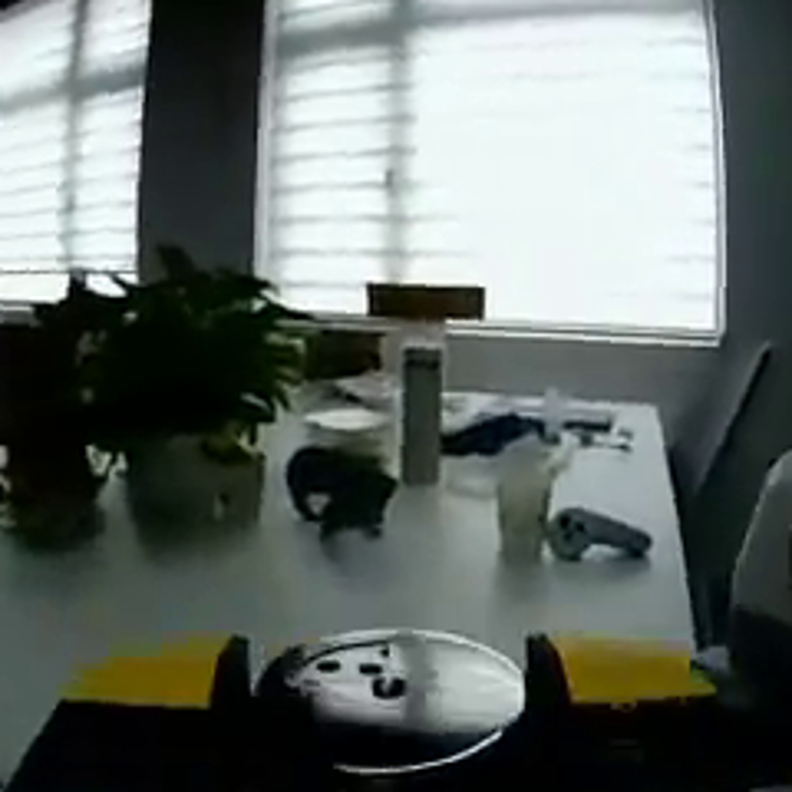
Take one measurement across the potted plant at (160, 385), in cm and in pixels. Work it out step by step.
Actual size ~ 25.9 cm
Edge pixels: (88, 361), (270, 422)
Size in the image = sqrt((270 - 88)**2 + (422 - 361)**2) = 192 px
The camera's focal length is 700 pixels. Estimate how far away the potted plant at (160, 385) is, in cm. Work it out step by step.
Depth = focal length * actual size / size in the image = 700 * 25.9 / 192 = 94.4 cm
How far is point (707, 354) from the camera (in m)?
2.100
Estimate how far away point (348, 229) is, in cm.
258.3
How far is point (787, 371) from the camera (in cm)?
193.4
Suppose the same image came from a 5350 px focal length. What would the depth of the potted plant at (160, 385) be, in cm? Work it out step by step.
Depth = focal length * actual size / size in the image = 5350 * 25.9 / 192 = 721.7 cm
